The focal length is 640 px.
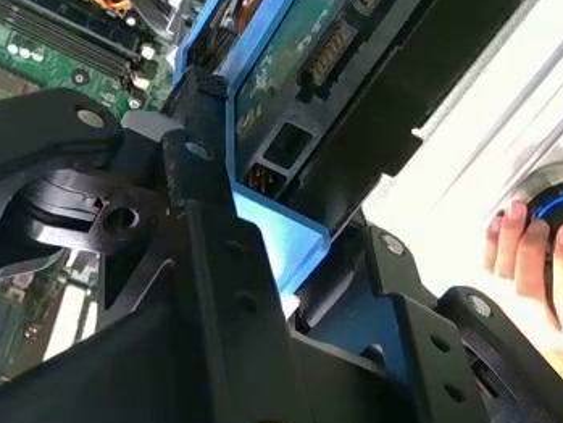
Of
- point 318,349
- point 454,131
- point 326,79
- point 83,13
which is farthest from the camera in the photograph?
point 454,131

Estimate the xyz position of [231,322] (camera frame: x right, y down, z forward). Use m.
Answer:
(-0.006, 0.013, 0.076)

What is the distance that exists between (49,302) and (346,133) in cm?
41.4

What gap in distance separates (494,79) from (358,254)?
0.360 metres

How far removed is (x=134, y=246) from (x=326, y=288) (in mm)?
39

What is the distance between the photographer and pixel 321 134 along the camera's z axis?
121 mm

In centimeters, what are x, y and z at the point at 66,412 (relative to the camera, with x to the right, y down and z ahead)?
(-2.1, 2.0, 6.3)

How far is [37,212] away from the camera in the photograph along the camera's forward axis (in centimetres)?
10.0

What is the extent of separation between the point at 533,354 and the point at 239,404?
6.9cm

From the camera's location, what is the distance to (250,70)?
0.145 metres

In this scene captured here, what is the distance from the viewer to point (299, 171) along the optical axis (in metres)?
0.125

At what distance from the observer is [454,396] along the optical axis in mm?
89

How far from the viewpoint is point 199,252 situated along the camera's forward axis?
0.276ft

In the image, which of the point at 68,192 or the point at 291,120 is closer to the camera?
the point at 68,192

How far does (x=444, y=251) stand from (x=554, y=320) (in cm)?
9.1

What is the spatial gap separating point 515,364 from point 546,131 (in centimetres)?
39.6

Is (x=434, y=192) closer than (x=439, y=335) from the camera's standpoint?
No

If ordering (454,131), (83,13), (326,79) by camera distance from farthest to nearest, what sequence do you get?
1. (454,131)
2. (83,13)
3. (326,79)

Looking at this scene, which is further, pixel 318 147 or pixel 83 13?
pixel 83 13

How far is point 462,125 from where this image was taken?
0.462 m

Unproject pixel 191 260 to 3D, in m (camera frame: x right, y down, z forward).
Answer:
(-0.012, 0.006, 0.083)

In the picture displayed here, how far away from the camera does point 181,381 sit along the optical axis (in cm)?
7.2

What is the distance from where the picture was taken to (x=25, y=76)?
398 mm
